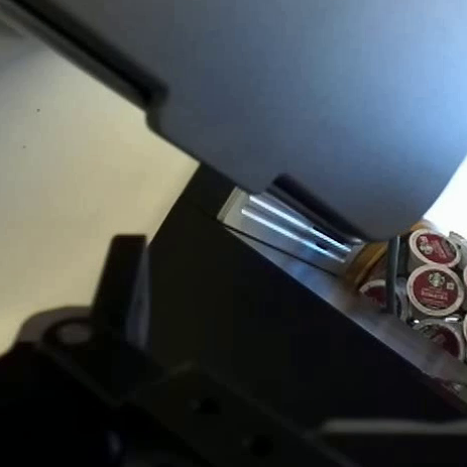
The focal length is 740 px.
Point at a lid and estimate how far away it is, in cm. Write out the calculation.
Position in the image: (436, 295)
Edge pixels: (435, 265), (435, 316)
Size in pixels = 316 − 265 = 51 px
Actual size ≈ 4.9 cm
Depth = focal length × actual size ÷ size in pixels = 740 × 4.9 ÷ 51 = 71.1 cm
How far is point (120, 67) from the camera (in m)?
0.132
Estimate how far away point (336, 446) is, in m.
0.092
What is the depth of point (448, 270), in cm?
69.5
